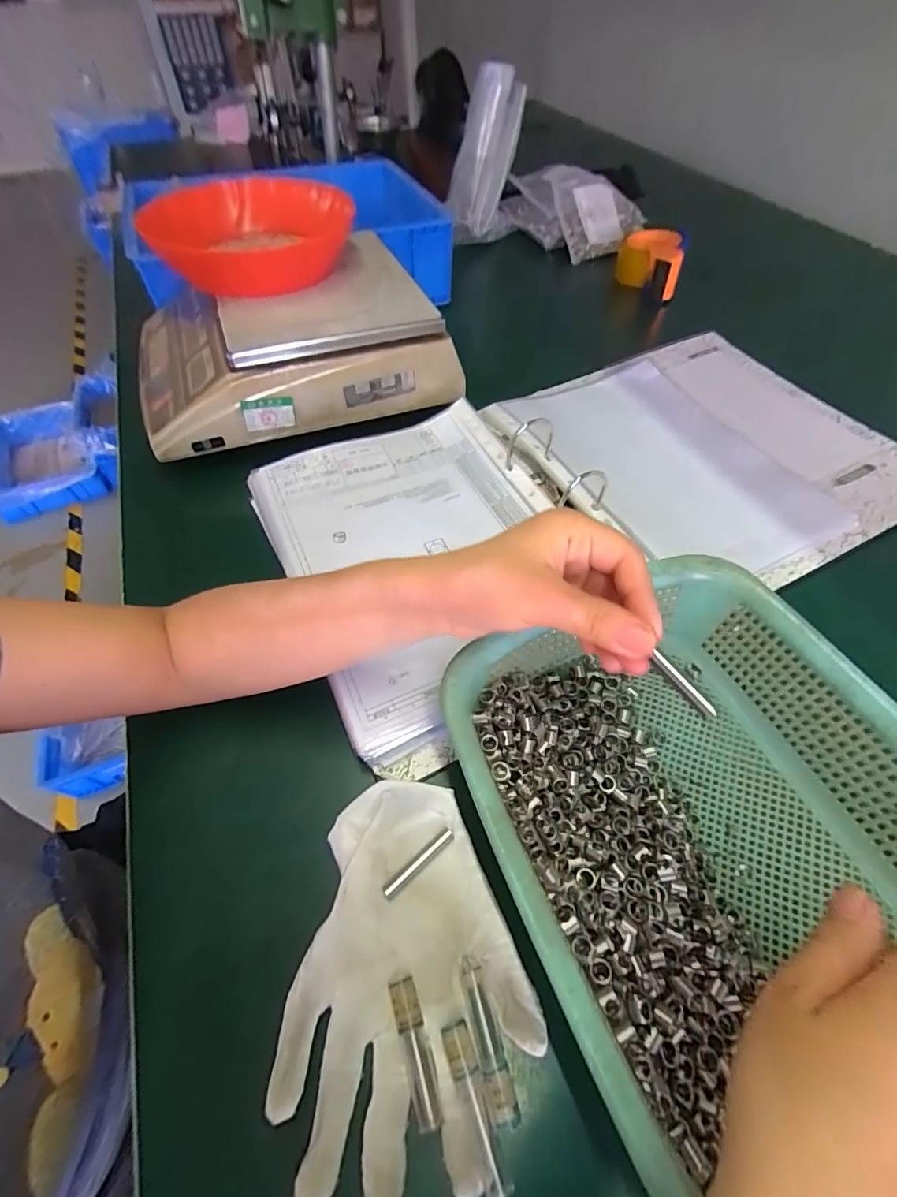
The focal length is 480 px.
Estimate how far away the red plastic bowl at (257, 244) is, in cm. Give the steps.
Endpoints: (134, 228), (353, 228)
Real span ~ 22.1 cm
Apparent span = 353 - 134 = 219 px
Distance = focal length * real span / apparent span = 480 * 22.1 / 219 = 48.4 cm
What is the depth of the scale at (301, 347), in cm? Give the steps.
Endpoints: (139, 384), (444, 321)
Real span ~ 36.1 cm
Apparent span = sqrt((444 - 139)**2 + (384 - 321)**2) = 311 px
Distance = focal length * real span / apparent span = 480 * 36.1 / 311 = 55.7 cm
